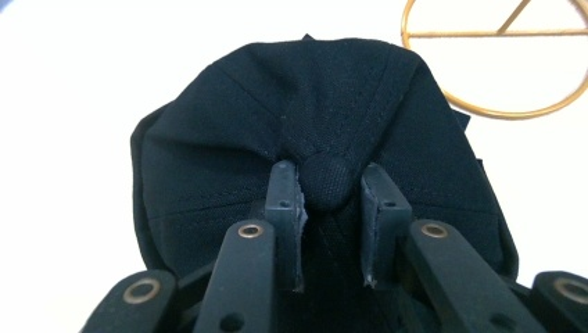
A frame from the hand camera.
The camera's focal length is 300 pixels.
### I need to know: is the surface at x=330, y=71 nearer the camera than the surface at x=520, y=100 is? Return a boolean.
True

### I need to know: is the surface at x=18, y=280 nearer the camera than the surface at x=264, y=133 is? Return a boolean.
False

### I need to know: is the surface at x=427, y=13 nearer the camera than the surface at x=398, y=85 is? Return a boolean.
False

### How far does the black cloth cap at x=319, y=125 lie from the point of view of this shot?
4.1 in

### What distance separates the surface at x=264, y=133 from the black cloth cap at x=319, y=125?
0.9 in

